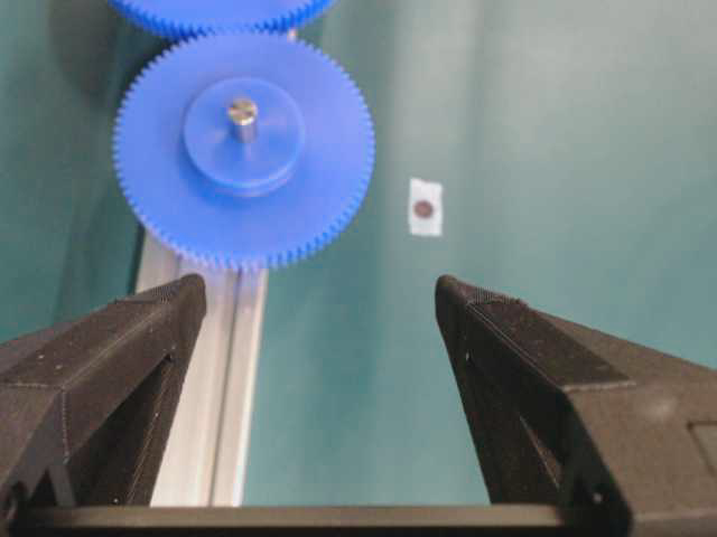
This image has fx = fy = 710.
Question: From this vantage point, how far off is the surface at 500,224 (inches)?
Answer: I'd estimate 15.6 in.

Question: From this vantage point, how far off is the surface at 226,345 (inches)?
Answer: I'd estimate 14.0 in.

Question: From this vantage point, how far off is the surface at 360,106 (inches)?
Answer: I'd estimate 13.8 in.

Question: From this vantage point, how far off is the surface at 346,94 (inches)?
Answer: I'd estimate 13.8 in.

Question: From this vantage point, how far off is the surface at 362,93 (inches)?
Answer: I'd estimate 16.3 in.

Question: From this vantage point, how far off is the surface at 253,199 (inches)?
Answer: I'd estimate 13.0 in.

